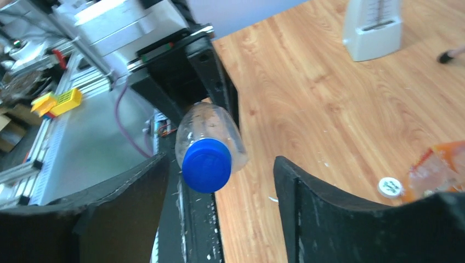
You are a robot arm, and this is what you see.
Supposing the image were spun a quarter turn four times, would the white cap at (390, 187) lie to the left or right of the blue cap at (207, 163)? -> right
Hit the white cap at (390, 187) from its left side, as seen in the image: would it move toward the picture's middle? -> no
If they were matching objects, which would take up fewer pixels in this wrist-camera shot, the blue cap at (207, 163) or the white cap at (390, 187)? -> the white cap
